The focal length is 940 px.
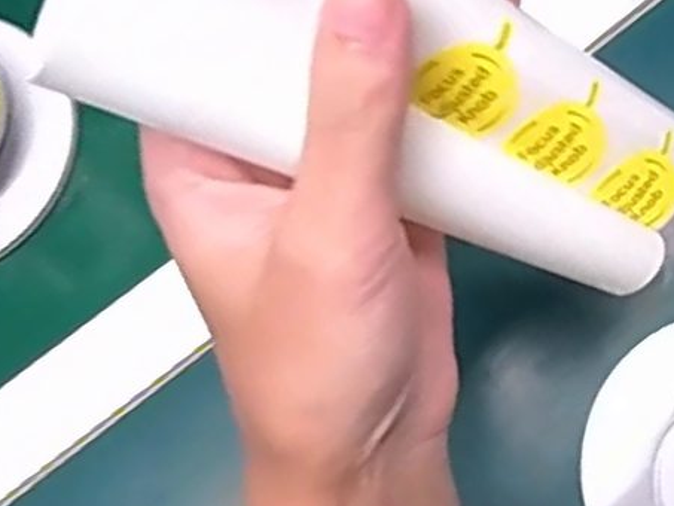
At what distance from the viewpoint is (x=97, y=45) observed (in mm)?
187

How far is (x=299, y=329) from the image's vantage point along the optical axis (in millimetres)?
200

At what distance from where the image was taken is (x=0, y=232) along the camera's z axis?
43.9 centimetres

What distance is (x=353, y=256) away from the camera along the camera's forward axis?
0.194 metres

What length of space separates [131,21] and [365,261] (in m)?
0.065

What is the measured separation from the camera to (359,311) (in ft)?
0.643

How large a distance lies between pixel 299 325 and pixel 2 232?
275mm

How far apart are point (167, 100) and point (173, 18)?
1.8 cm

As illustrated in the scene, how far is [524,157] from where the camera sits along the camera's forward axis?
0.227 metres

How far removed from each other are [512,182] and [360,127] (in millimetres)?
60

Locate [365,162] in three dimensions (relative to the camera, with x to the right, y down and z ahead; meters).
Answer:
(0.006, -0.018, 0.187)

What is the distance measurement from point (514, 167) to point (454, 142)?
0.062 feet

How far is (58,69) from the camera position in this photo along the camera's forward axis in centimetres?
18.7

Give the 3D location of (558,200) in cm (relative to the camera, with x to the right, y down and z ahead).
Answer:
(5.7, -1.4, 23.7)

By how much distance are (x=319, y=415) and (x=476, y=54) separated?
0.281 ft

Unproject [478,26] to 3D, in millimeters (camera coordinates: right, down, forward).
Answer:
(31, -50, 202)

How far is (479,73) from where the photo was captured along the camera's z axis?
8.13 inches

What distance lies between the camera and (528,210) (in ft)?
0.774
